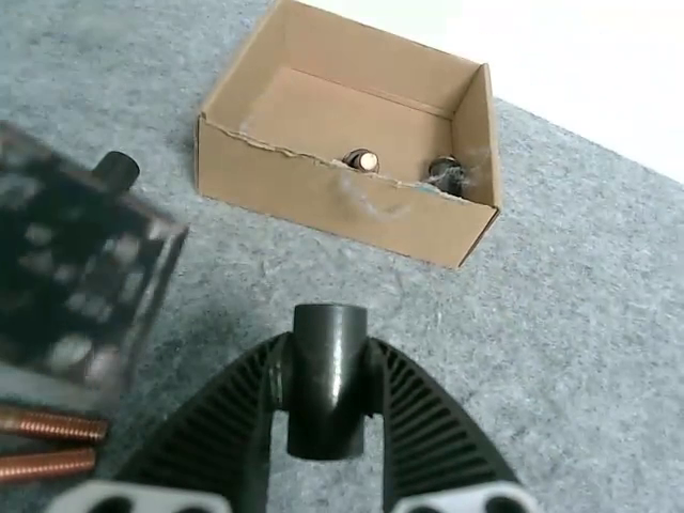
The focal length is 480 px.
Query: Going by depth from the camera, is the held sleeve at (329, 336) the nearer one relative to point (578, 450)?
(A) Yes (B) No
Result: A
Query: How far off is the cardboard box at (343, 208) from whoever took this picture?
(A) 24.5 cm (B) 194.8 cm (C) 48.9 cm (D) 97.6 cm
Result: A
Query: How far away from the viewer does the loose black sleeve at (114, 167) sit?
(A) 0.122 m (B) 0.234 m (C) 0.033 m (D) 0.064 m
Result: B
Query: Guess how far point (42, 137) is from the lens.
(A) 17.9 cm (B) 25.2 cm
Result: B
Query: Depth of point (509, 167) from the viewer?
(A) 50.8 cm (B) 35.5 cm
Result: B
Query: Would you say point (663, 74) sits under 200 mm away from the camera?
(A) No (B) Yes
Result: A
